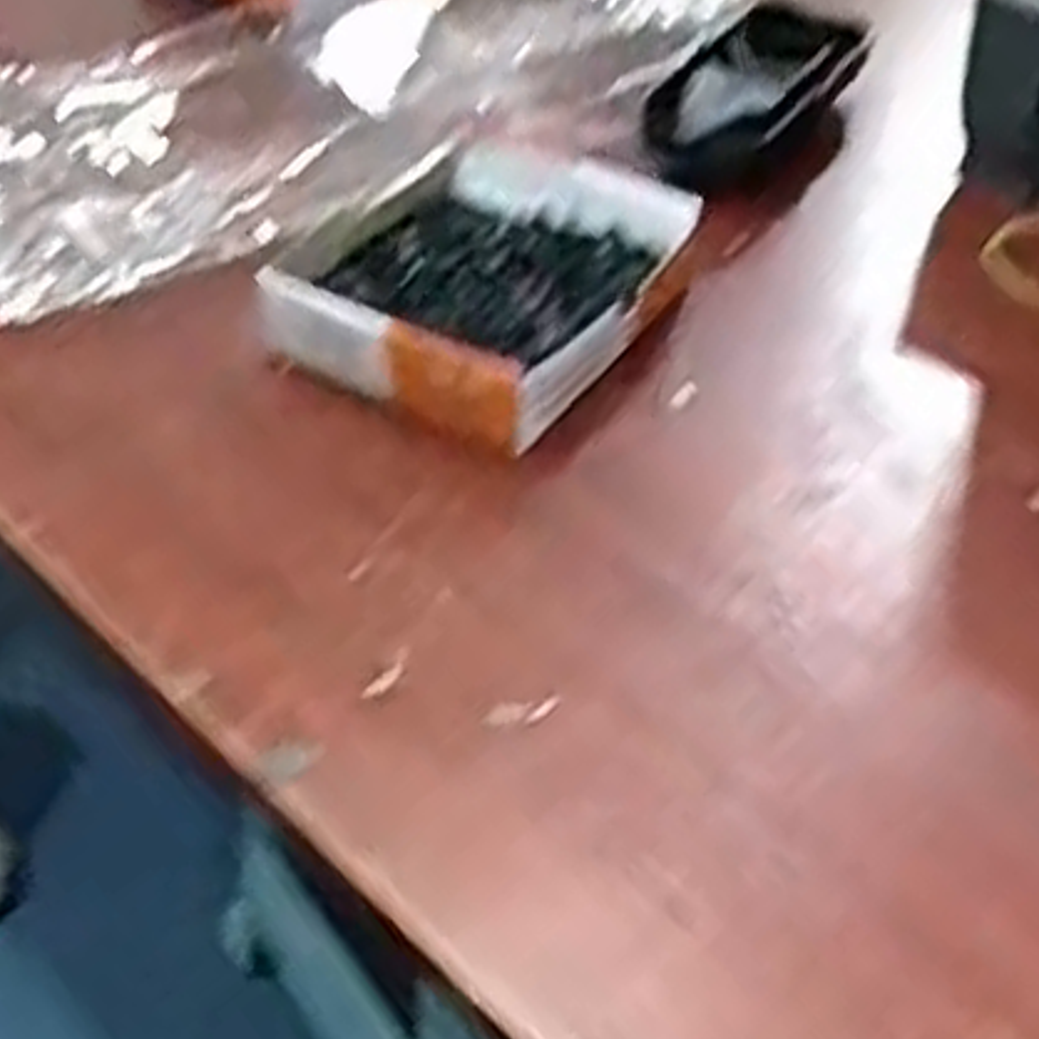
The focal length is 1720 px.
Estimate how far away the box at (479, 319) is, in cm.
55.2
